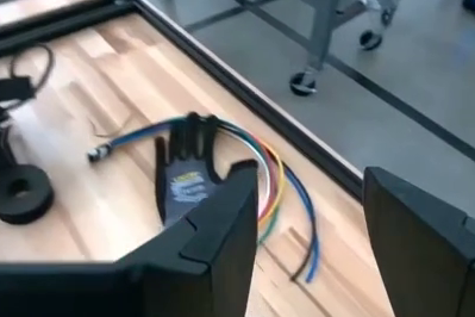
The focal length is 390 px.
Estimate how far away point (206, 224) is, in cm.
7.1
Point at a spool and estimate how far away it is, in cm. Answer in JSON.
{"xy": [19, 192], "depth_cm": 48.2}
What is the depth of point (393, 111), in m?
1.879
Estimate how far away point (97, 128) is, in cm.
59.5
